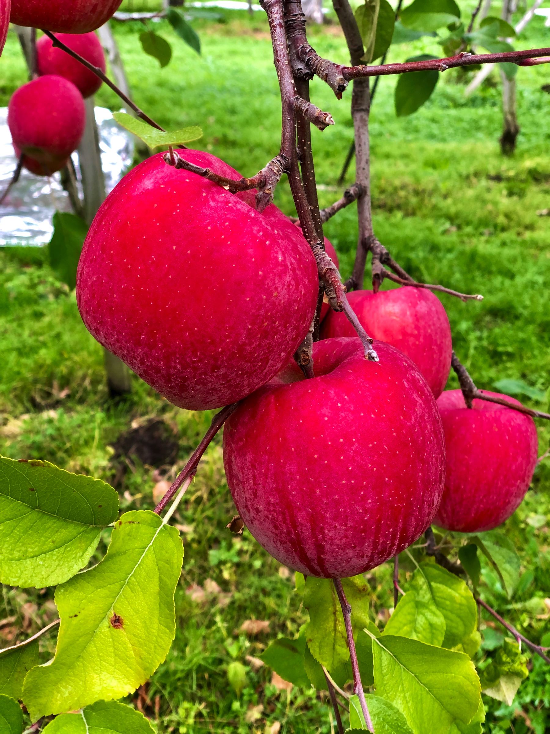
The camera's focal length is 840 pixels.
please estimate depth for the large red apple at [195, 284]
11.1 inches, roughly.
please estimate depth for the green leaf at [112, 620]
11.1 inches, roughly.
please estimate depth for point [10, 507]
11.5 inches, roughly.
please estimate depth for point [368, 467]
11.9 inches, roughly.
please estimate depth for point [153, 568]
11.4 inches, roughly.
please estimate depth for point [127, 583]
11.3 inches, roughly.
